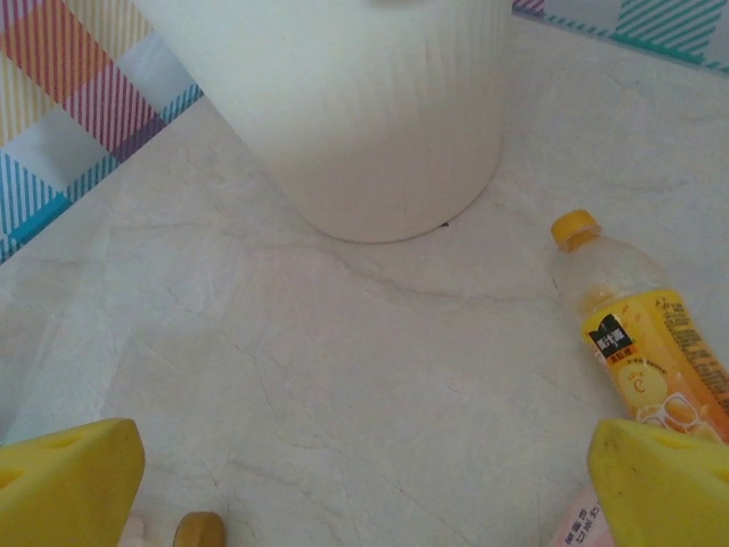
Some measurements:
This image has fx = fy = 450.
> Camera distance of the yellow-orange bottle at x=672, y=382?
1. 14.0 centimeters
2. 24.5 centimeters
2
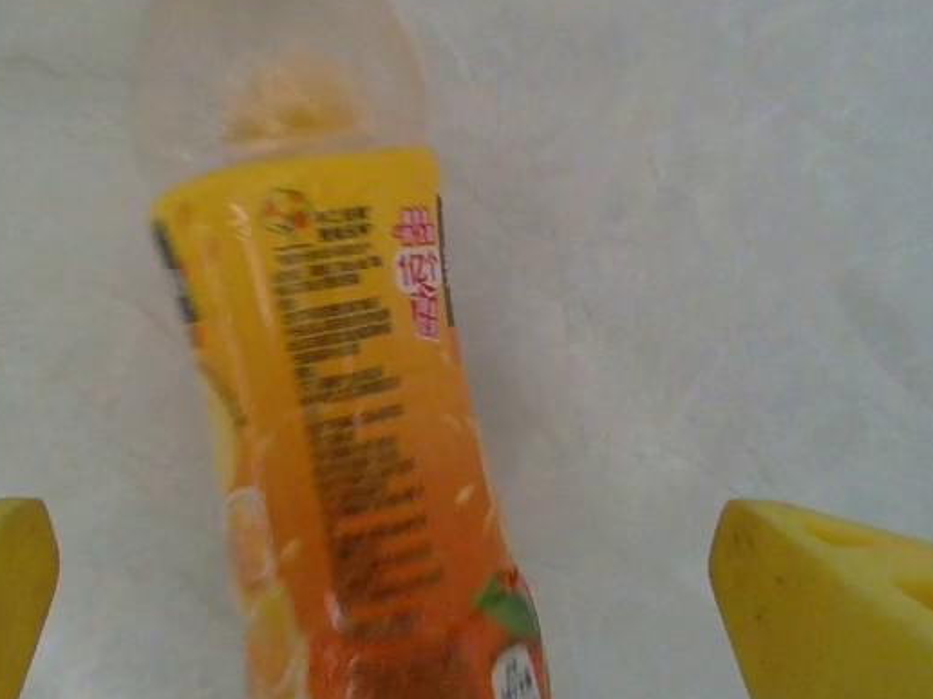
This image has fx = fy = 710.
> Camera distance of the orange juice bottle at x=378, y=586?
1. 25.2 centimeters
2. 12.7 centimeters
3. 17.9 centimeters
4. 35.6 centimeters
2
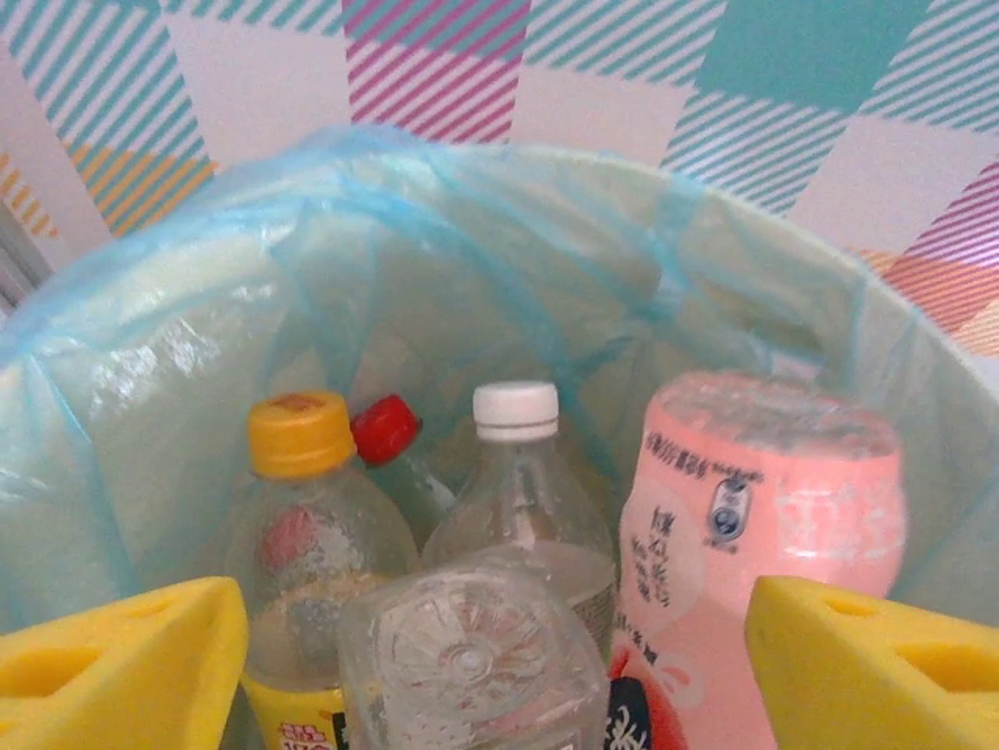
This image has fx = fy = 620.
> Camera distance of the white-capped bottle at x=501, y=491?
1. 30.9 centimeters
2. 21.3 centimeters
2
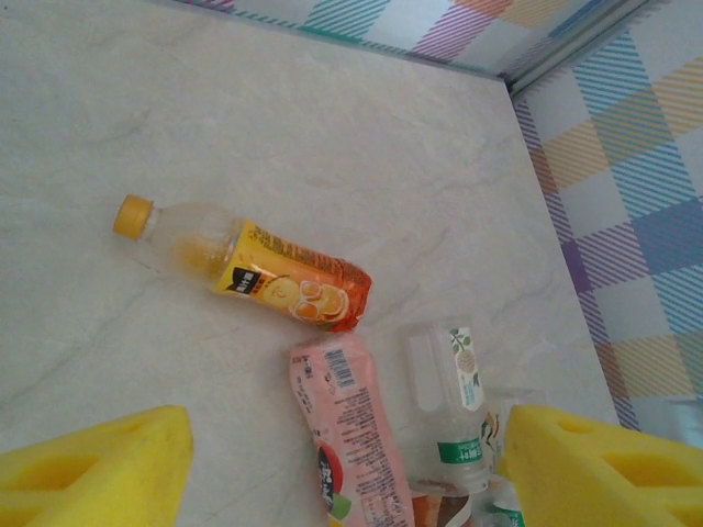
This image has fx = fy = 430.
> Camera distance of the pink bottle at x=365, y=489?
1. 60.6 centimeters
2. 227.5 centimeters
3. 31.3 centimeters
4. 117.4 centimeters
3
